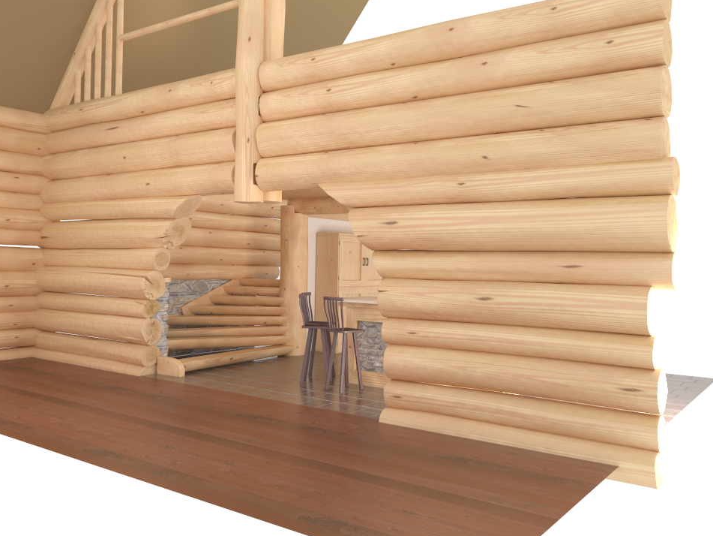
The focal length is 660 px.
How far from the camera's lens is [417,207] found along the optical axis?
7.45 metres

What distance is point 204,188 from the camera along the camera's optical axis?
31.2 ft

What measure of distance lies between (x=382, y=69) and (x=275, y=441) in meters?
4.42

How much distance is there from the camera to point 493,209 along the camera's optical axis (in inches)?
270

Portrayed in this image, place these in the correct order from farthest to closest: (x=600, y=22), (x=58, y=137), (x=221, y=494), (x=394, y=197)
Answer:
1. (x=58, y=137)
2. (x=394, y=197)
3. (x=600, y=22)
4. (x=221, y=494)

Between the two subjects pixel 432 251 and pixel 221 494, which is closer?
pixel 221 494

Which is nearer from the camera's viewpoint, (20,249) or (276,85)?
(276,85)

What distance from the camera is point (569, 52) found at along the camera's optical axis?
6482 millimetres

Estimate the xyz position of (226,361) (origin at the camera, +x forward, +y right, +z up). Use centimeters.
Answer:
(1124, -219, -158)

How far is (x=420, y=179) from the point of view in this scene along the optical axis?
7.45 metres

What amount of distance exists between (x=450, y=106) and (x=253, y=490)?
4.39 meters

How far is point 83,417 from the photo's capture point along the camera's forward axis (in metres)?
7.48

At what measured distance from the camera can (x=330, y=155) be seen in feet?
26.8

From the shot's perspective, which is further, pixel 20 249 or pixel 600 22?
pixel 20 249

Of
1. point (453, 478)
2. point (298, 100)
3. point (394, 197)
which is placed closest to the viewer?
point (453, 478)

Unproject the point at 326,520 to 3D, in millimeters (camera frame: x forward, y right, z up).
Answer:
(4629, -208, -1749)

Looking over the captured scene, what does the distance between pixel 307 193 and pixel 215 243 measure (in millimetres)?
2362

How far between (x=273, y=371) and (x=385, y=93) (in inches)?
203

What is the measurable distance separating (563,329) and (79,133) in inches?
348

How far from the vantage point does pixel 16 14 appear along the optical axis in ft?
34.7

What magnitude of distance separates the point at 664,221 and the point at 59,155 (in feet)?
32.9

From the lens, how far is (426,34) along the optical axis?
290 inches

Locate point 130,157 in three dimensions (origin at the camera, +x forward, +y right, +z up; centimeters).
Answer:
(1047, -357, 175)
